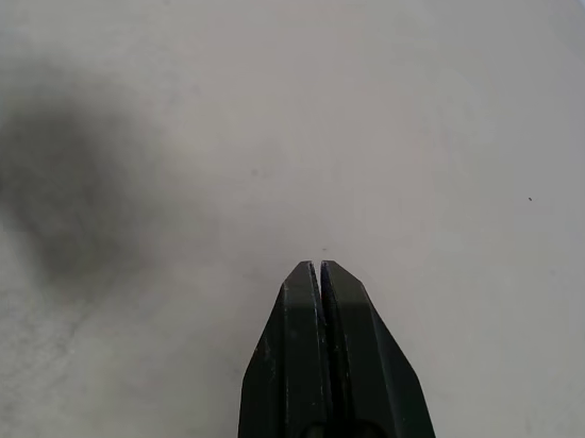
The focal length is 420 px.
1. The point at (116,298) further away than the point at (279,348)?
yes
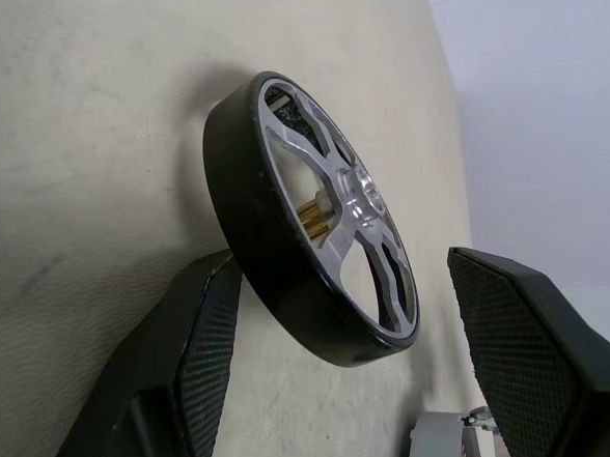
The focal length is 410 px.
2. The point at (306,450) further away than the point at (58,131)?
yes
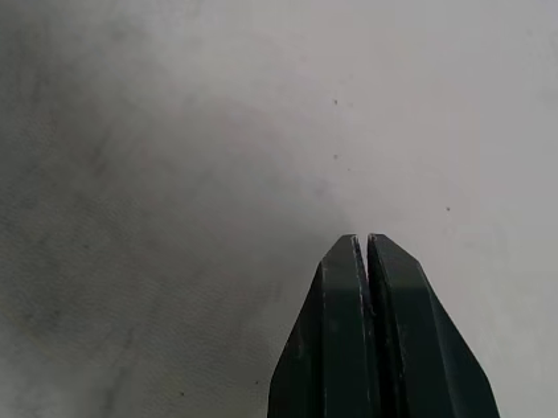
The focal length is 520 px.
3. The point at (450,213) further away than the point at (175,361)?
yes
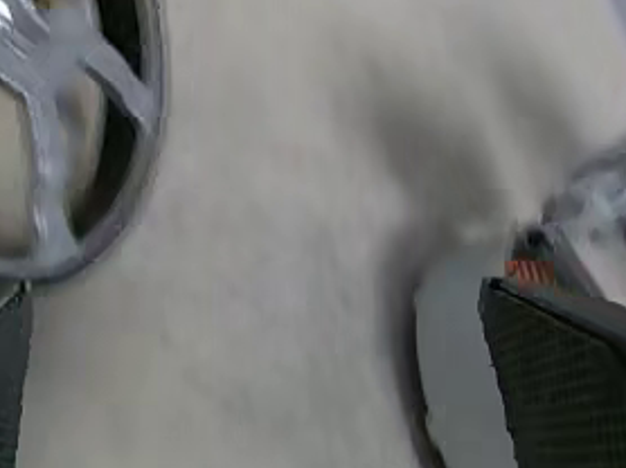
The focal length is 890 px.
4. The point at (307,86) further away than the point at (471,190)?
no
